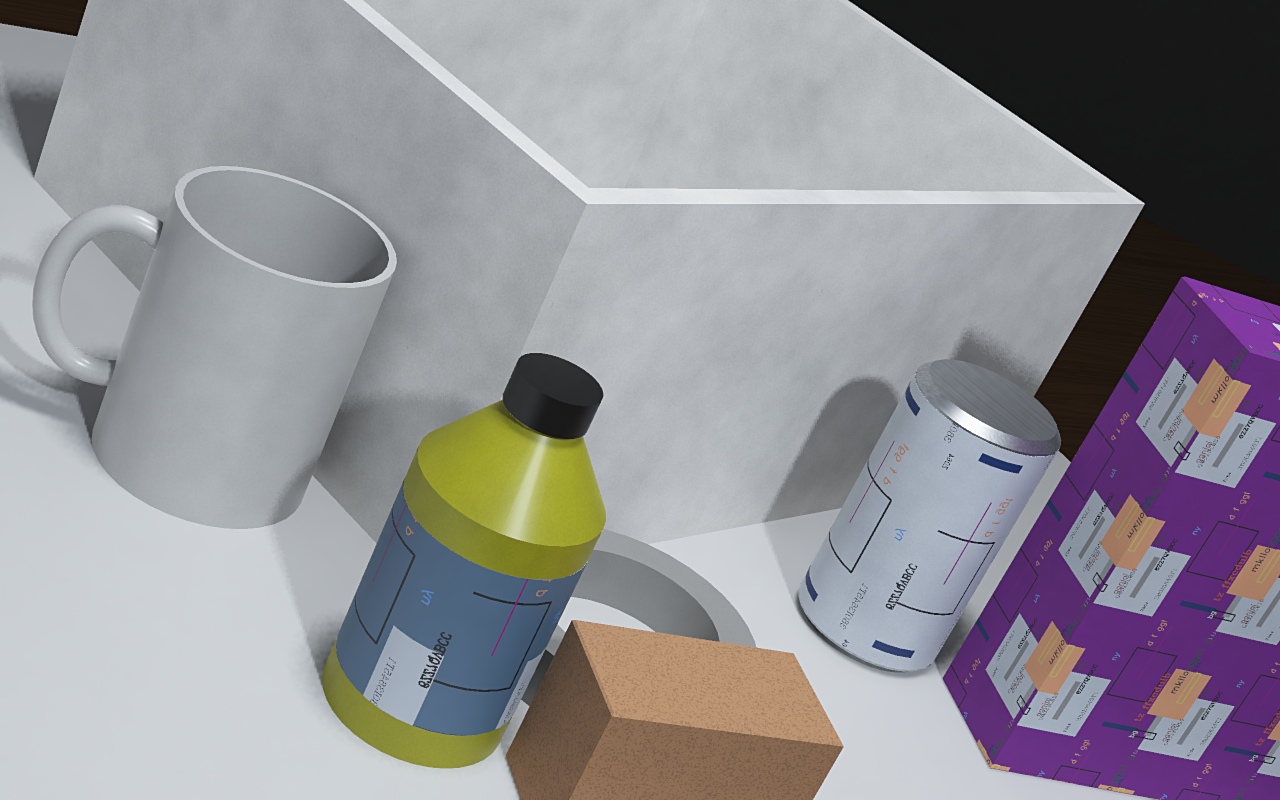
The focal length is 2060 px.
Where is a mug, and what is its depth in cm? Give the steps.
Position in the image: (226, 341)
Endpoints: (127, 491), (256, 169)
Apparent size = sqrt((256 - 127)^2 + (491 - 169)^2) = 347 px
Physical size ≈ 13.0 cm
Distance = focal length * physical size / apparent size = 2060 * 13.0 / 347 = 77.2 cm
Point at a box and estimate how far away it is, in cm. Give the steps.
Position in the image: (671, 722)
Endpoints: (528, 710), (824, 710)
Apparent size = 824 - 528 = 296 px
Physical size ≈ 10.1 cm
Distance = focal length * physical size / apparent size = 2060 * 10.1 / 296 = 70.3 cm
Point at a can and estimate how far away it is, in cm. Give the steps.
Position in the image: (927, 515)
Endpoints: (850, 657), (1004, 378)
Apparent size = sqrt((1004 - 850)^2 + (657 - 378)^2) = 319 px
Physical size ≈ 13.3 cm
Distance = focal length * physical size / apparent size = 2060 * 13.3 / 319 = 85.9 cm
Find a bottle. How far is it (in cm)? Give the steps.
Position in the image: (472, 572)
Endpoints: (385, 753), (570, 362)
Apparent size = sqrt((570 - 385)^2 + (753 - 362)^2) = 433 px
Physical size ≈ 14.6 cm
Distance = focal length * physical size / apparent size = 2060 * 14.6 / 433 = 69.5 cm
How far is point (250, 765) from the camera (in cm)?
65.7
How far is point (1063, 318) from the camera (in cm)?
102.4
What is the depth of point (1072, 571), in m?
0.817
